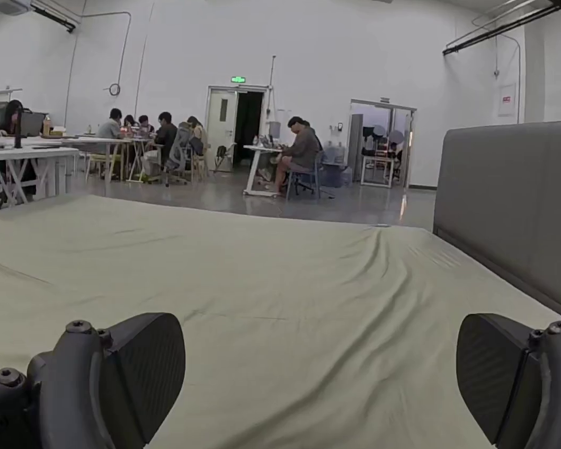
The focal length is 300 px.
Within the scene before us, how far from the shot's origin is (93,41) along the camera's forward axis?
6295mm

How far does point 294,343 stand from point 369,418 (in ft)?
0.674

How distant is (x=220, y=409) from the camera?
368 millimetres

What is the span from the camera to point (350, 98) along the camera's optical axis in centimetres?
656.4

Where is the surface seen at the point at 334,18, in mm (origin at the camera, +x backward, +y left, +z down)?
(-6047, -1194, -4948)

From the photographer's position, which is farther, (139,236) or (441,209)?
(441,209)

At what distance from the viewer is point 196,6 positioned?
238.55 inches

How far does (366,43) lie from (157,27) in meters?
5.400

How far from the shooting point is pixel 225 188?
5057 millimetres

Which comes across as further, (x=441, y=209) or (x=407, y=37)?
(x=407, y=37)

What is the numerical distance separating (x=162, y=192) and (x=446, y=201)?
3904mm

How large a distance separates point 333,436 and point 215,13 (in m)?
8.098

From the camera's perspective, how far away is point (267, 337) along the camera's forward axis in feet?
1.783

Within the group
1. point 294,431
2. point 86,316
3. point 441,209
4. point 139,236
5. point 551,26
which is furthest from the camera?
point 551,26

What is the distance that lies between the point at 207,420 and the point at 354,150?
7.165 metres

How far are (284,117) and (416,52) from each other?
3788 millimetres

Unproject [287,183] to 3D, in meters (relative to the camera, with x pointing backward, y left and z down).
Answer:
(-4.731, -0.105, -0.649)

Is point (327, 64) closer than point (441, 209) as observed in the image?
No

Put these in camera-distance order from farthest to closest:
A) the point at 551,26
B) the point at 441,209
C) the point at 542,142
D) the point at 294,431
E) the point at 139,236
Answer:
the point at 551,26 → the point at 441,209 → the point at 139,236 → the point at 542,142 → the point at 294,431

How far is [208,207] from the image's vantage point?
370.9cm

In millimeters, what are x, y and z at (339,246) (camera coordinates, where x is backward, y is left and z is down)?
(-1083, -213, 83)

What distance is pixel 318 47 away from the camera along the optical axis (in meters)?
6.268

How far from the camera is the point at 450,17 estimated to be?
5746 millimetres
